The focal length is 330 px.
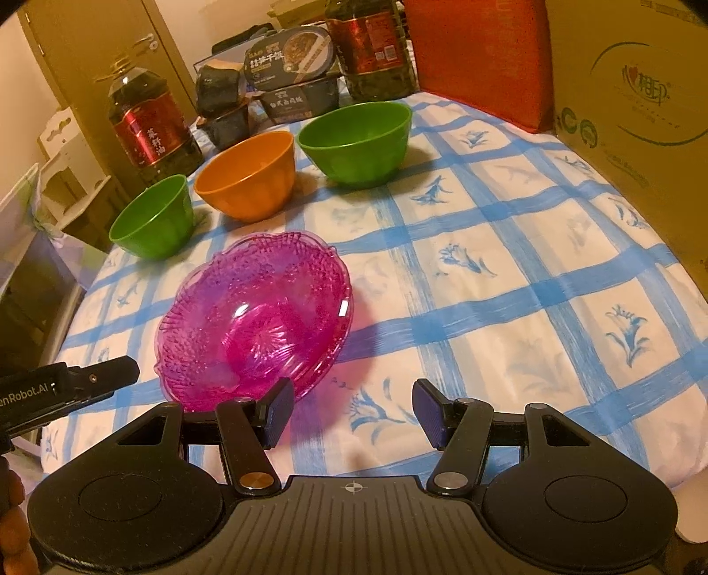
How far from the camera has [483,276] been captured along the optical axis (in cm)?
27.5

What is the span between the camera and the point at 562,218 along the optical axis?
0.947 ft

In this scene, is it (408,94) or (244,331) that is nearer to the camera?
(244,331)

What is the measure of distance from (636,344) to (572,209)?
16.7 cm

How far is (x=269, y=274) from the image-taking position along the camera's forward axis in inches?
12.48

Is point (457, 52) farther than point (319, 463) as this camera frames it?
Yes

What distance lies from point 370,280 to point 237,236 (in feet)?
0.679

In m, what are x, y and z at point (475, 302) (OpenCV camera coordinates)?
(0.101, -0.003, 0.261)

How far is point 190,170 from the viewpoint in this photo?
0.635m

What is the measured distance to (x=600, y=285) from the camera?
23.4 centimetres

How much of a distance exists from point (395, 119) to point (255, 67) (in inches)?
16.35

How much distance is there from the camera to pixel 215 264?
12.26 inches

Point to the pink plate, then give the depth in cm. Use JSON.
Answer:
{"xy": [256, 319], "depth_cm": 31.0}

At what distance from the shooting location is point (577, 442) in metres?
0.065

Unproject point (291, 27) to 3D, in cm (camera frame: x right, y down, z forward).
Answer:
(-28.9, -131.3, 112.6)

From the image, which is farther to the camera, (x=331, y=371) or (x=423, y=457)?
(x=331, y=371)

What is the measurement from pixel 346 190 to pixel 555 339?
11.96 inches

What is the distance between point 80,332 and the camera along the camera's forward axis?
1.300ft
